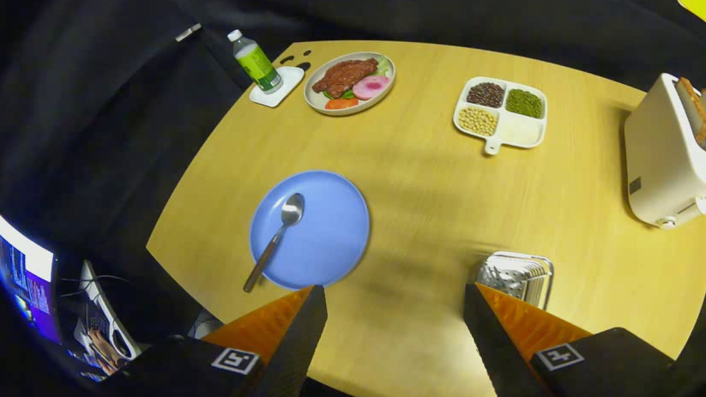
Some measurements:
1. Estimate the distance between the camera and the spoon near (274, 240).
437 millimetres, roughly.
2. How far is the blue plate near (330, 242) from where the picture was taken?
The depth is 416 millimetres.
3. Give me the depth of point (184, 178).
Its depth is about 637 millimetres.
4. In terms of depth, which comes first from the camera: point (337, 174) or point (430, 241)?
Looks like point (430, 241).
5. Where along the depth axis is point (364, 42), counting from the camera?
687 millimetres, roughly.
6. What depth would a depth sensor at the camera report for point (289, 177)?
It's roughly 470 millimetres from the lens.
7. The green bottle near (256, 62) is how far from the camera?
About 573 millimetres.
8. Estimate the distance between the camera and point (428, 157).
Looks like 437 millimetres.
